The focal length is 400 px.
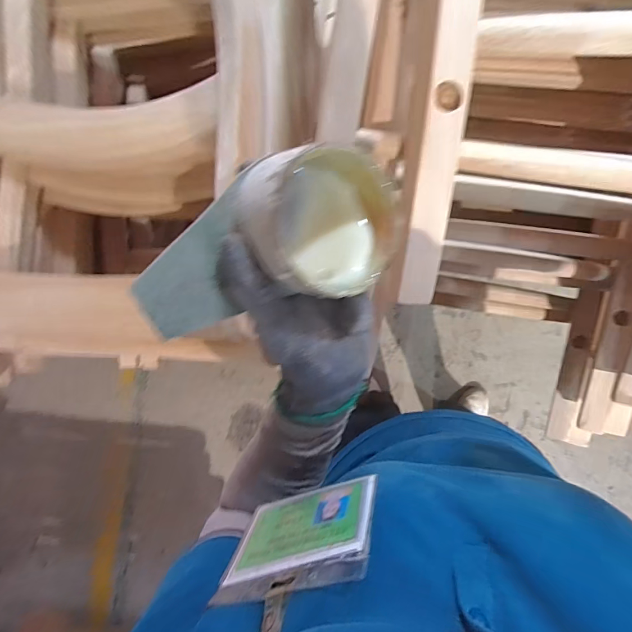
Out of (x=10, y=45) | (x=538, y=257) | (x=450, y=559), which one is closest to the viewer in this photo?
(x=450, y=559)

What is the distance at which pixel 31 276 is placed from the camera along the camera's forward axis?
0.637 meters

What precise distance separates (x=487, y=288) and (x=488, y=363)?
81.1cm

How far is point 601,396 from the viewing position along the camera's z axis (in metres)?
0.471

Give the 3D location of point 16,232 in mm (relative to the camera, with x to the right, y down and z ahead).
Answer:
(-425, -118, 610)

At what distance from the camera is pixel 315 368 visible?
0.816ft

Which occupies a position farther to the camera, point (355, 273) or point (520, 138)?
point (520, 138)

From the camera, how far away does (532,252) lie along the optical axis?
1.506ft

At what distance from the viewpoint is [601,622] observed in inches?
7.07

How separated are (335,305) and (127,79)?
88.3 centimetres

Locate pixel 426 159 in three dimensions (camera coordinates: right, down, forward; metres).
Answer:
(0.083, -0.115, 0.294)

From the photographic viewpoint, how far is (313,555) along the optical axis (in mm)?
230

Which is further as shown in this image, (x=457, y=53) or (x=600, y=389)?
(x=600, y=389)

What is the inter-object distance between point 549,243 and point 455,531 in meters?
0.354

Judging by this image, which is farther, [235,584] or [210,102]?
[210,102]

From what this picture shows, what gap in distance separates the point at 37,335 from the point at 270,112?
0.514m

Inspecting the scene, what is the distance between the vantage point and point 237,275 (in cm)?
22.2

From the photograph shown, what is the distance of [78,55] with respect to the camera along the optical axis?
0.693 meters

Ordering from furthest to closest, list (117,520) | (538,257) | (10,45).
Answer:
(117,520) → (10,45) → (538,257)

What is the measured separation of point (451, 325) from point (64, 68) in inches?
44.42

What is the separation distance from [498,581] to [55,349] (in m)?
0.747

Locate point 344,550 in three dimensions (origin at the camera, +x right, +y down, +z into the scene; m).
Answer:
(0.017, 0.132, 0.222)

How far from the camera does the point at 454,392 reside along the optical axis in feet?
4.181
